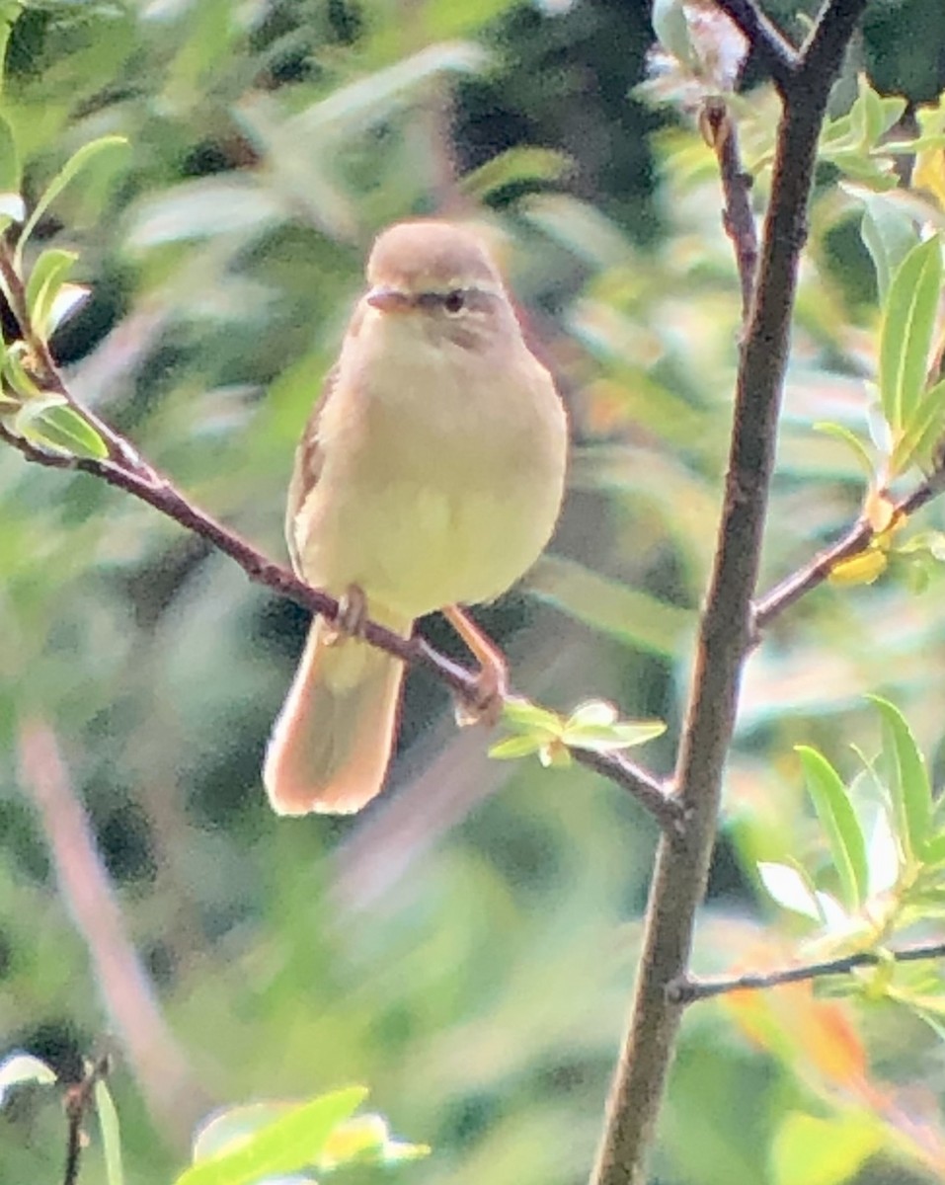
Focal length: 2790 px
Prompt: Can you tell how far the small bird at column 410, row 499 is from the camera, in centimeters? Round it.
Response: 48 cm

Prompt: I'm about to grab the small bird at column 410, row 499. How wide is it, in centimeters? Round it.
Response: 5 cm

